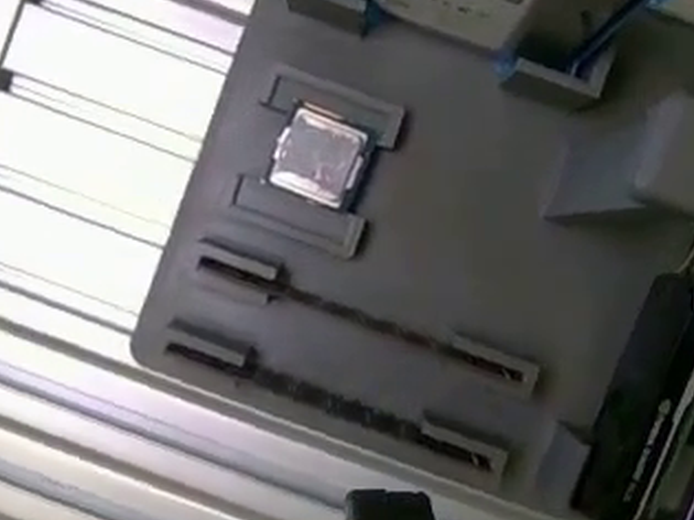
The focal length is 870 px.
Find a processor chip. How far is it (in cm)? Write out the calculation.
Location: (318, 157)
Edges: (279, 140), (361, 173)
Size in pixels = √((361 − 279)² + (173 − 140)²) = 88 px
Actual size ≈ 3.5 cm
Distance = focal length × actual size / size in pixels = 870 × 3.5 / 88 = 34.6 cm
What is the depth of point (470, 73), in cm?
35.7
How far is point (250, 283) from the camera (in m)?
0.34
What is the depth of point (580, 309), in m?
0.36
